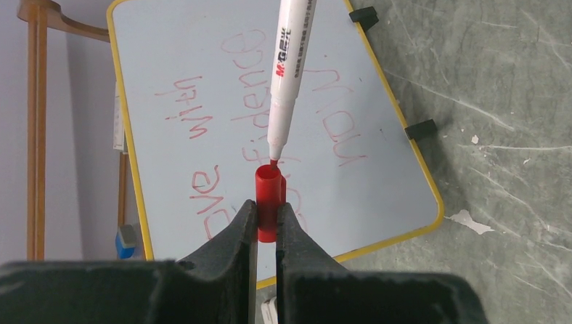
What depth does the camera see the red marker cap located at <269, 199> at? 131 mm
Report the depth value at the white marker located at <292, 65>. 99 mm
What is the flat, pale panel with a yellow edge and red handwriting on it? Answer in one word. whiteboard
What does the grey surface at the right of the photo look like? grey marble with pale veins
Estimate the true distance between the red marker cap located at <269, 199> and the white marker located at <292, 65>. 57 mm
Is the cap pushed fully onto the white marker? no, not fully on
What's the depth to the spot at <172, 79>? 330 mm
